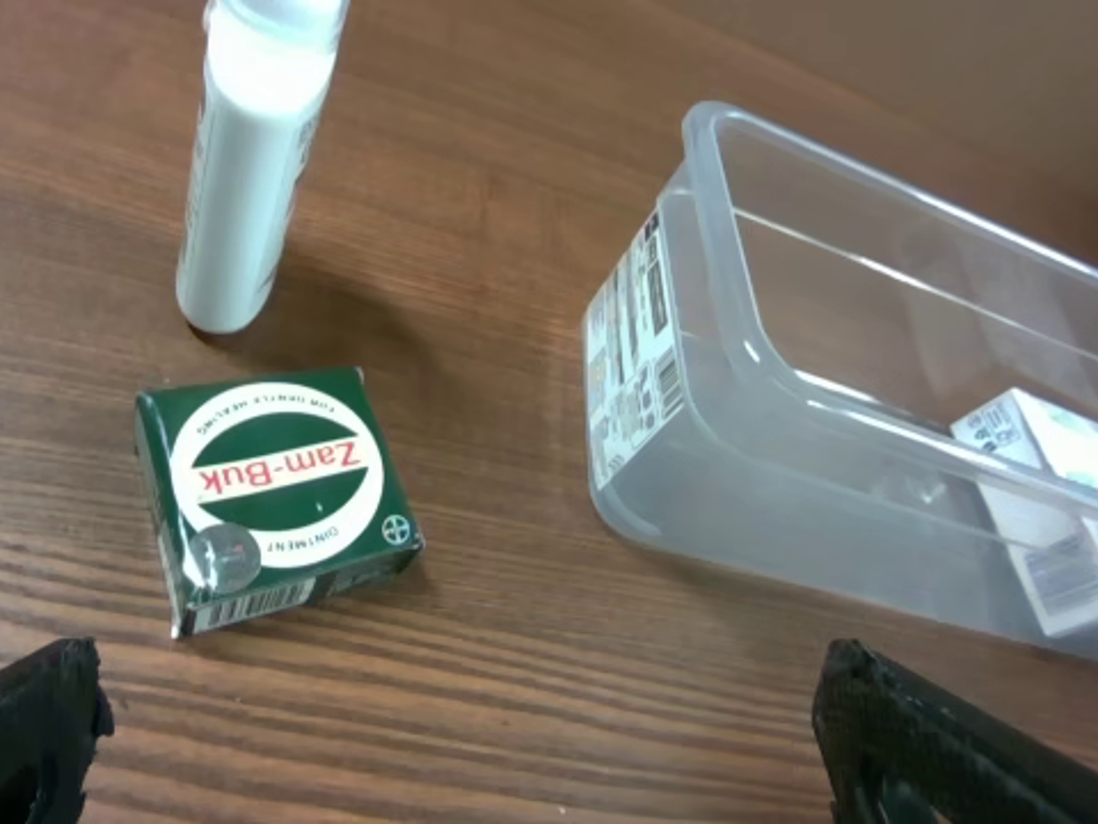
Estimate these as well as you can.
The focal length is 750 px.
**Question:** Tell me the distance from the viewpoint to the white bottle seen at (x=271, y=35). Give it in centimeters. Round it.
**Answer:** Looks like 18 cm.

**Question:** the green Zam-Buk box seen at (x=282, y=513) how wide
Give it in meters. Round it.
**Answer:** I'd put it at 0.06 m.

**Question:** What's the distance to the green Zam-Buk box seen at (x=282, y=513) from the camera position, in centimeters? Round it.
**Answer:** Roughly 19 cm from the viewpoint.

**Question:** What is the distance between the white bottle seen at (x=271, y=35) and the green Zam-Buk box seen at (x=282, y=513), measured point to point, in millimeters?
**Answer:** 116 mm

